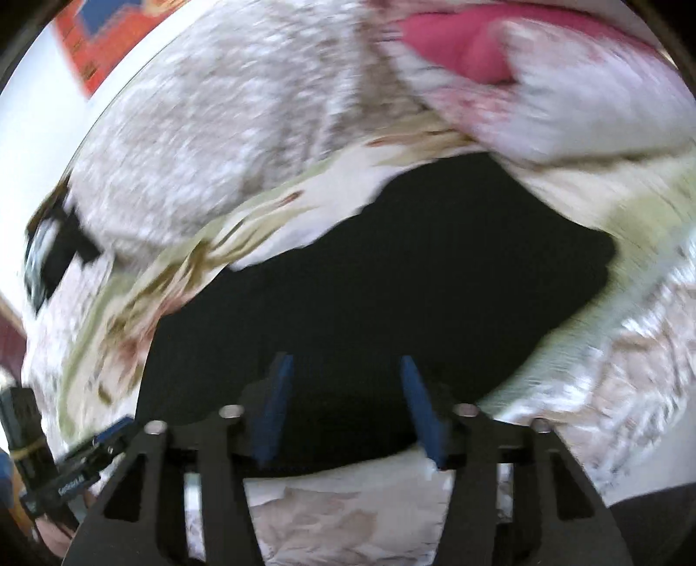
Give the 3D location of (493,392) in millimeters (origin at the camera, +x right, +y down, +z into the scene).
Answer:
(71, 48, 108)

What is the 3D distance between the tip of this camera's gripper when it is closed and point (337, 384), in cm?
2.4

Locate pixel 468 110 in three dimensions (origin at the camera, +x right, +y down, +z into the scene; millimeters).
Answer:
(159, -234, 260)

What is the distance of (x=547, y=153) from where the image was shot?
16.5 cm

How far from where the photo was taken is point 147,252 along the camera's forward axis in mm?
552

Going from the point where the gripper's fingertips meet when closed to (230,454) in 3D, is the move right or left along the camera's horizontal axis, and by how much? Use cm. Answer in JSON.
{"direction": "left", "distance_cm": 3.3}

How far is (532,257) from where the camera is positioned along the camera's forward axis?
0.394 ft

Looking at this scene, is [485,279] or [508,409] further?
[485,279]

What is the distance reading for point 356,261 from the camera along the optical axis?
18.7cm

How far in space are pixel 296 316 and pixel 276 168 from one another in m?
0.414

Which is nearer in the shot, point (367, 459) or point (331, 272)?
point (367, 459)

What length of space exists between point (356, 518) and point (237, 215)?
451mm

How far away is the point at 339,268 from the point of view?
0.633 feet

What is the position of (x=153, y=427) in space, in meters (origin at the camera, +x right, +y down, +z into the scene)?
(-0.063, 0.044, 0.062)

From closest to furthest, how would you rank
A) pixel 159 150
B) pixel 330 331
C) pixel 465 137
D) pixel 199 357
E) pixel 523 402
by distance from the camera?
pixel 523 402 → pixel 330 331 → pixel 199 357 → pixel 465 137 → pixel 159 150

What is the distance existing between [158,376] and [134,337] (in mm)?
231

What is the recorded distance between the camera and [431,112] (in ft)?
1.313

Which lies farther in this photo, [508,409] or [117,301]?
[117,301]

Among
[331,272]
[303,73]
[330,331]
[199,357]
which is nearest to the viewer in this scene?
[330,331]

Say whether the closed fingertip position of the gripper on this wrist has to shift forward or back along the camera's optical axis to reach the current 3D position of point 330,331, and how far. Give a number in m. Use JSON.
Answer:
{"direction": "forward", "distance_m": 0.039}

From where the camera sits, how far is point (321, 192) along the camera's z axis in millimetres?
360

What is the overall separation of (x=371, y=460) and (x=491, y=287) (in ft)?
0.380

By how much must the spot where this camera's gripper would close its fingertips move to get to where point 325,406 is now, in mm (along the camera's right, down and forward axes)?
(-13, 28, 13)

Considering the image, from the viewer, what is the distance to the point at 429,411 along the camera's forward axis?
82 millimetres

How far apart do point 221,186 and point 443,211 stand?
491 millimetres

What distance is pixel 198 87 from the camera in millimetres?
369

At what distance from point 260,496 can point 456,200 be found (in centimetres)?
24.1
